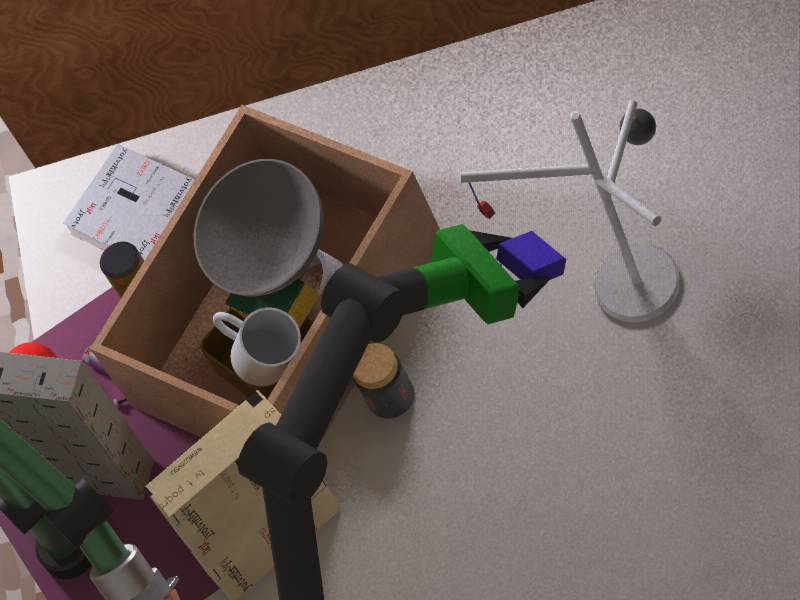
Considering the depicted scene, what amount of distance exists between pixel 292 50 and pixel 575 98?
465 mm

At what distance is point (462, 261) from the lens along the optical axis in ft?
12.216

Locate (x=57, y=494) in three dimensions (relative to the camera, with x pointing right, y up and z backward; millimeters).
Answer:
(-390, -221, -3684)

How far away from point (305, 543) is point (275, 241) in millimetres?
628

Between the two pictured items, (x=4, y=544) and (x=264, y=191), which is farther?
(x=4, y=544)

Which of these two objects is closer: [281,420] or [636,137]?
[281,420]

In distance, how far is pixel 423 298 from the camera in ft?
12.089

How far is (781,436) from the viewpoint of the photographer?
3.955m

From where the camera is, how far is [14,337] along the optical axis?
16.659 feet

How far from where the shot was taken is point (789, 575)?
3869mm

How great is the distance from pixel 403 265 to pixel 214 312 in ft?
0.890

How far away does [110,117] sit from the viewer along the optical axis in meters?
4.558

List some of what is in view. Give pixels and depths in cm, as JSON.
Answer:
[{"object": "mug", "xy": [261, 344], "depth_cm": 405.0}, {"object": "bowl", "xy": [258, 228], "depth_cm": 411.4}]

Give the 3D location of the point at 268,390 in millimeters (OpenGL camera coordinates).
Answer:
(-166, -114, -4092)

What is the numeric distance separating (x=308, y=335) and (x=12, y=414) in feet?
1.227

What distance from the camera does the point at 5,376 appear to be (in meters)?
3.907

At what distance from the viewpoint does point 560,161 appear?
13.805 ft

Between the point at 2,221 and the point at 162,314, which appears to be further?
the point at 2,221
